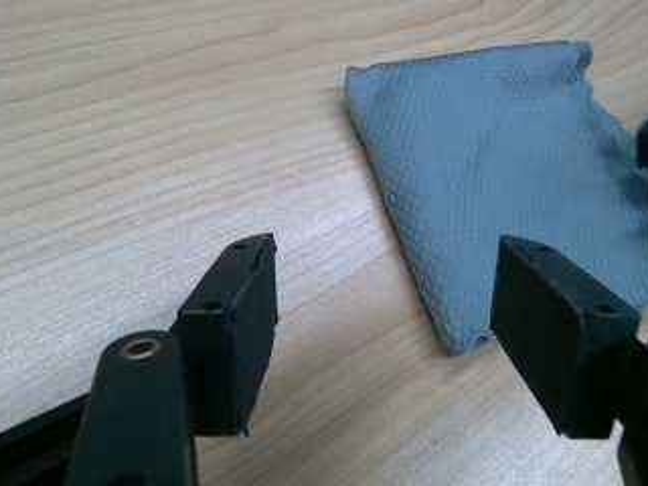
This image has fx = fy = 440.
1. From the camera, how far is the cloth @ x=509, y=173?
A. 0.349 meters B. 0.174 meters
B
2. Find out if pixel x=284, y=254 is farther than 0.26 meters from the camera
A. Yes B. No
B
3. Based on this photo, what's the distance between pixel x=484, y=408 and pixel x=389, y=373?
A. 0.045 meters B. 0.100 meters C. 0.067 meters D. 0.030 meters
D
4. Along the viewing direction, how far away is pixel x=389, y=373?
A. 0.499 meters B. 0.126 meters C. 0.251 meters D. 0.993 meters
B
